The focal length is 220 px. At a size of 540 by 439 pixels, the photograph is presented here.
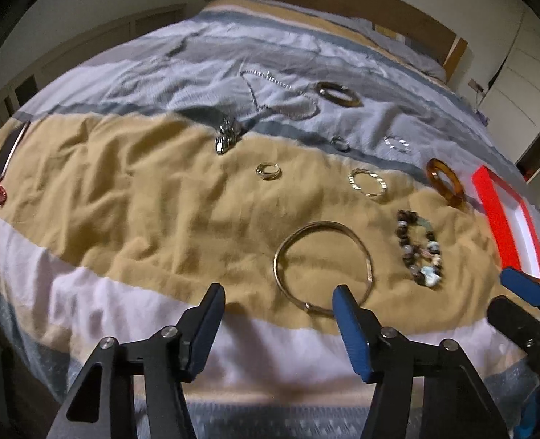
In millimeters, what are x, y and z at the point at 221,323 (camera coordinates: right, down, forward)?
(-28, 59, 117)

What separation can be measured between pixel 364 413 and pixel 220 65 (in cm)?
45.8

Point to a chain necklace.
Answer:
(273, 95)

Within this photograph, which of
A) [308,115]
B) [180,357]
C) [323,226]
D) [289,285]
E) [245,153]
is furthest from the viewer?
[308,115]

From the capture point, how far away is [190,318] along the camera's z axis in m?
0.08

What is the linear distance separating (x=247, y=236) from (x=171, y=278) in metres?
0.06

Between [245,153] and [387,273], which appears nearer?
[387,273]

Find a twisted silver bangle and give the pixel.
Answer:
[368,181]

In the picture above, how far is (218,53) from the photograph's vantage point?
35.1 cm

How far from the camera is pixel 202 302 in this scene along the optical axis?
9.6 cm

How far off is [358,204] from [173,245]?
146mm

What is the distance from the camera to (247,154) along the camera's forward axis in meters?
0.19

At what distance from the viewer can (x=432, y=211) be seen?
19.6 cm

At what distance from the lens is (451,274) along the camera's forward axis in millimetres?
148

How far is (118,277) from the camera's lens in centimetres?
12.2

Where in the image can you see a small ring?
(268,171)

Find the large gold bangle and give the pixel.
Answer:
[323,268]

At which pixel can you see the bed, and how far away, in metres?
(128, 208), 0.153 metres

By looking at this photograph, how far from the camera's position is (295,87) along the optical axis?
0.953 feet

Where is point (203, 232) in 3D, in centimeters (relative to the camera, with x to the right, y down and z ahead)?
(-4.6, 0.9, 14.8)

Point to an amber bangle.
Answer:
[446,181]

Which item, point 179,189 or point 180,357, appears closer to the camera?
point 180,357

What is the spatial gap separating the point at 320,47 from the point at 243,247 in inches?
26.73
